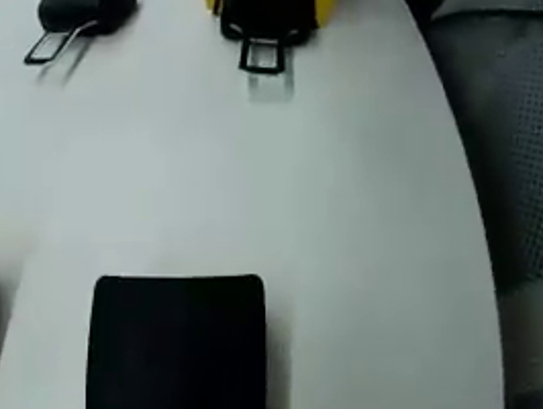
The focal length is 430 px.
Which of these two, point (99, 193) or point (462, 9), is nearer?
point (99, 193)

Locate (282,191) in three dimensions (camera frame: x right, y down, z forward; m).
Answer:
(0.005, -0.005, 0.171)

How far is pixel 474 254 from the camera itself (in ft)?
0.533

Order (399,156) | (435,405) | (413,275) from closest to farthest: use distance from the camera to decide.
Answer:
(435,405) < (413,275) < (399,156)

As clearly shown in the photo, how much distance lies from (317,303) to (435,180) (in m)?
0.079

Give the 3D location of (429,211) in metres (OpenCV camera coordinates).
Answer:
(0.066, 0.002, 0.172)

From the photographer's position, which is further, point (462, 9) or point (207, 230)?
point (462, 9)

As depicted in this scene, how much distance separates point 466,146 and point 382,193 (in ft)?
0.243

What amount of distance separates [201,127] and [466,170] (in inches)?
4.84

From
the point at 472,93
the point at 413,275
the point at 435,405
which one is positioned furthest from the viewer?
the point at 472,93

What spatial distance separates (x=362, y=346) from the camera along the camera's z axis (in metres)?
0.140

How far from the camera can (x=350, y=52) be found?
22.5cm

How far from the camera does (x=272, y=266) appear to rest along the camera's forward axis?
153mm

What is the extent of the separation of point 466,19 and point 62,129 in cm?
23.9

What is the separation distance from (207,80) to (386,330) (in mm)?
139

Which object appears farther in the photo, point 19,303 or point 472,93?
point 472,93

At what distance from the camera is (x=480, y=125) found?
0.208 metres

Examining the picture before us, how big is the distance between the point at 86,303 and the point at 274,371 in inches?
2.72

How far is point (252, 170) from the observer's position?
0.175 metres

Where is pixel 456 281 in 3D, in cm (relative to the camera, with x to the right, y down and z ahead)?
(7.3, 2.8, 15.6)

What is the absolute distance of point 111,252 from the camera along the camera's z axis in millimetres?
150

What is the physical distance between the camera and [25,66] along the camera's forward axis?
0.206m

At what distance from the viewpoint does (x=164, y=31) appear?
0.741 ft
